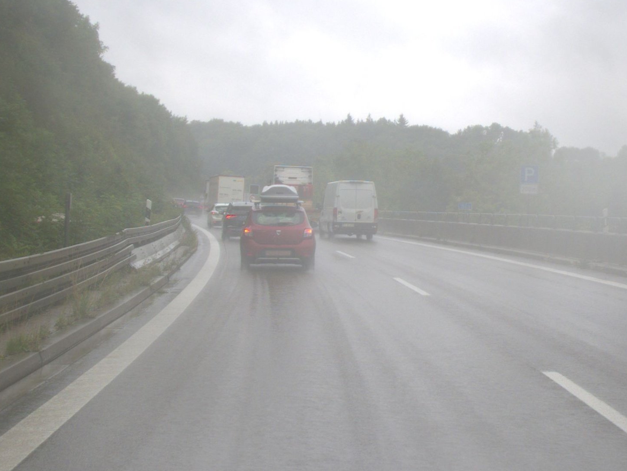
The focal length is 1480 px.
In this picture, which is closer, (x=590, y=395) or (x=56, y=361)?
(x=590, y=395)

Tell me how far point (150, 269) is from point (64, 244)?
2171 mm

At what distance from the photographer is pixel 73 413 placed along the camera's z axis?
1080cm

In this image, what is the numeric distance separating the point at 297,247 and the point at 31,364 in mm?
19193

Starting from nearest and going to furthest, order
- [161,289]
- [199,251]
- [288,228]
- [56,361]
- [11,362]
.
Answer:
[11,362] < [56,361] < [161,289] < [288,228] < [199,251]

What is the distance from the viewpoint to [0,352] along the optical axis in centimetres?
1243

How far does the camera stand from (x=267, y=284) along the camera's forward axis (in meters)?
32.9

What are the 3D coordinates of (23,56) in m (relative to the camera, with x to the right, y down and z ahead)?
(-10.51, -6.44, 53.89)

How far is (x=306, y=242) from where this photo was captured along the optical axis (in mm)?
32741

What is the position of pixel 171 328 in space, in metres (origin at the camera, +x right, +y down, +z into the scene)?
(-1.72, 1.11, 17.96)

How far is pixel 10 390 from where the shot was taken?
11.7 metres

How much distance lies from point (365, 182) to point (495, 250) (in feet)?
51.3

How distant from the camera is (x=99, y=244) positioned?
75.7 feet

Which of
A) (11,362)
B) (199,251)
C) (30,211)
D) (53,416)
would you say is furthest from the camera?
(199,251)

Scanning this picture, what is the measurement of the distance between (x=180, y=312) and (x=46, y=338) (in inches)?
240

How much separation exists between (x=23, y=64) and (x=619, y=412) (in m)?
40.4

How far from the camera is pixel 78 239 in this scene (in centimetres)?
2323

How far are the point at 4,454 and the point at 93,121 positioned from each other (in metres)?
62.3

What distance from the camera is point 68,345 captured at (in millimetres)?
14883

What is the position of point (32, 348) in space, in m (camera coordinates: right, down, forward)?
(-2.59, 1.03, 13.71)

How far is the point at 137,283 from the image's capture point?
22729 millimetres

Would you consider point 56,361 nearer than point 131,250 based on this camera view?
Yes

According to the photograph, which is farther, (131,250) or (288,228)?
(288,228)
